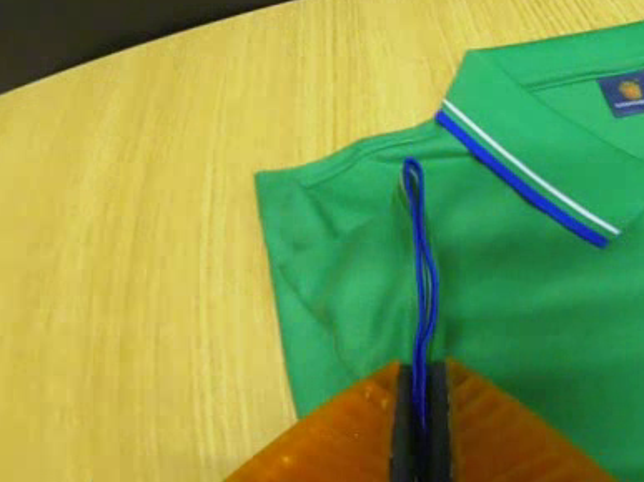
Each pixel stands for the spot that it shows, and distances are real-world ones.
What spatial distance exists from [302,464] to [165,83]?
284 mm

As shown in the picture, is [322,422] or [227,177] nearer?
[322,422]

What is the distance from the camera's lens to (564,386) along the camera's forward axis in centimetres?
15.5

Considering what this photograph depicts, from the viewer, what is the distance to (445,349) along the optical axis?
0.579ft

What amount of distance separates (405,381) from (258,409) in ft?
0.239

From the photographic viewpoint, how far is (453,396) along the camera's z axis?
5.01 inches

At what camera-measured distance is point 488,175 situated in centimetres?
20.7

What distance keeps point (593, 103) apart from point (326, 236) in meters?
0.135

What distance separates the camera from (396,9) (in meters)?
0.289

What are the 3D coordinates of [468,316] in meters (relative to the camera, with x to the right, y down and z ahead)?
(0.050, 0.031, 0.180)

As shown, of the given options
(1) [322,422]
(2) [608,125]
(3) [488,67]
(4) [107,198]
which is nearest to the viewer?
(1) [322,422]

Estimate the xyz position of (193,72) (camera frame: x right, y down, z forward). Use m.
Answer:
(-0.084, -0.116, 0.313)

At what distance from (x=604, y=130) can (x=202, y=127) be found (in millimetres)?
206

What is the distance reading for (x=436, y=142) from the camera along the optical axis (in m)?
0.222

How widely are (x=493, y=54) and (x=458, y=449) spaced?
0.689 feet

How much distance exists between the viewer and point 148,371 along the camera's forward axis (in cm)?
21.3

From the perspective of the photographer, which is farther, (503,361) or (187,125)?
(187,125)

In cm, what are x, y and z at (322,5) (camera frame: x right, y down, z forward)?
(-0.5, -17.0, 31.3)

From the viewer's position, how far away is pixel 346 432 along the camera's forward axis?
4.52 inches

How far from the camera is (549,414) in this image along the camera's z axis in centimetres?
15.2

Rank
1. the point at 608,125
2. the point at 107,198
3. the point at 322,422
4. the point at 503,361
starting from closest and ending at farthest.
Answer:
the point at 322,422 → the point at 503,361 → the point at 608,125 → the point at 107,198

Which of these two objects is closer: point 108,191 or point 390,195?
point 390,195

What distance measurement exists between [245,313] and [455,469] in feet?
0.433
